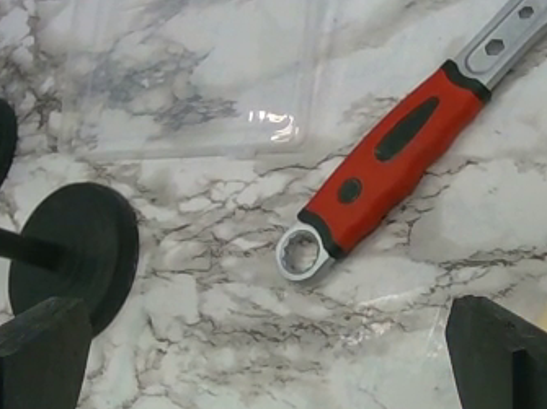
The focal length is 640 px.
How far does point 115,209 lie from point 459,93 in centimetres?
22.3

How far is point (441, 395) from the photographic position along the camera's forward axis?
0.277 metres

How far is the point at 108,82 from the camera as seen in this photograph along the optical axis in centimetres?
47.1

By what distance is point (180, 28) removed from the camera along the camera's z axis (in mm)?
445

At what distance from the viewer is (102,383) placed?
1.273ft

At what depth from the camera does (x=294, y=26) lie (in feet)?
1.275

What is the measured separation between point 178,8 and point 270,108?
125mm

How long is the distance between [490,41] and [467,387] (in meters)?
0.216

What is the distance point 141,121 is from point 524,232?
0.871 feet

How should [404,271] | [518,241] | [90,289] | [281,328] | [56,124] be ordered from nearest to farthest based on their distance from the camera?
[518,241] → [404,271] → [281,328] → [90,289] → [56,124]

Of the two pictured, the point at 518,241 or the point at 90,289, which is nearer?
the point at 518,241

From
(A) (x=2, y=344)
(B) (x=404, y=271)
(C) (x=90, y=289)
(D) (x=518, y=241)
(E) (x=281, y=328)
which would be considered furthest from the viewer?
(C) (x=90, y=289)

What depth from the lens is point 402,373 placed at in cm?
28.9

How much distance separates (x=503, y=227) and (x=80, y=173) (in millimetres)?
297

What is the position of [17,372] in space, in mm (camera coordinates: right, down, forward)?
(-44, 29, 110)

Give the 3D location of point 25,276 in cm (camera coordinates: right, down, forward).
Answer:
(-16.5, 4.8, 42.9)

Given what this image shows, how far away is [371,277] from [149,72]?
23.0 cm

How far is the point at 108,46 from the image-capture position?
0.484m

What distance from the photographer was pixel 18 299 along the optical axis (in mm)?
429

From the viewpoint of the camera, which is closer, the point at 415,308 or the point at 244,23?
the point at 415,308

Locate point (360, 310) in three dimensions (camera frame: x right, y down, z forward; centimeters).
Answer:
(4.2, 5.2, 31.0)

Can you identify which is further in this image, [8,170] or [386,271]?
[8,170]

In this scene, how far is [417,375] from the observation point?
28.5 cm
